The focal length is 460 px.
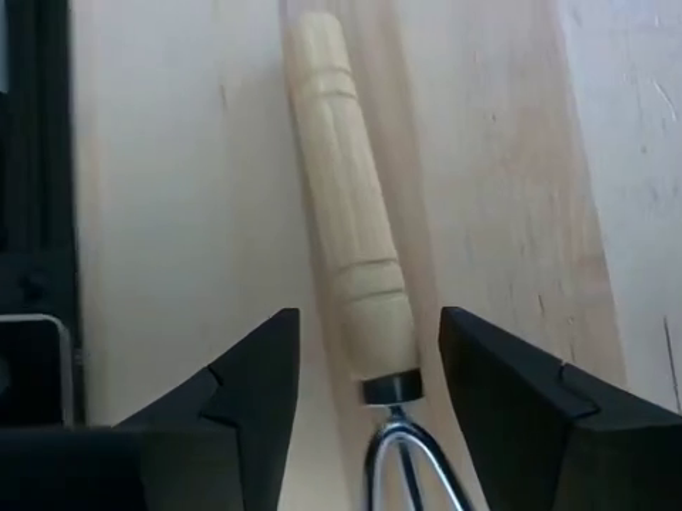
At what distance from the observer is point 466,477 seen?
0.114 metres

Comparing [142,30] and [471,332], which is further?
[142,30]

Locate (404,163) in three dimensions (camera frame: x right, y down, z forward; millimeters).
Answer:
(17, -25, 126)

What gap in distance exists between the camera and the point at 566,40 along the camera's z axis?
12.7cm

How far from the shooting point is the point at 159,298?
0.126 metres

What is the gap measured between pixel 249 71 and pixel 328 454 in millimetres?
108

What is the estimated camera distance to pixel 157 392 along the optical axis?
123mm

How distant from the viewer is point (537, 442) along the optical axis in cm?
6.9

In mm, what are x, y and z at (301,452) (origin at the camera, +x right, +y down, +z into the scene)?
(-10, 50, 119)

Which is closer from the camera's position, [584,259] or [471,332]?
[471,332]

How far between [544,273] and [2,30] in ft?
0.574

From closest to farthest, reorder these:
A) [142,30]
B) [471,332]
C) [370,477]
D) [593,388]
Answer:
[593,388] < [471,332] < [370,477] < [142,30]

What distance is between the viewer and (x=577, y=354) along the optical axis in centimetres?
11.7

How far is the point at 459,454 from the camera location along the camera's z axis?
116mm

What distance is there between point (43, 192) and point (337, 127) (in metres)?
0.087

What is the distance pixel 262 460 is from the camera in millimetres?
71

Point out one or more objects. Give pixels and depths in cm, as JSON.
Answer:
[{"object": "handle", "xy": [347, 213], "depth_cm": 12.0}]

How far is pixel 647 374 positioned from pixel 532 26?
97 millimetres
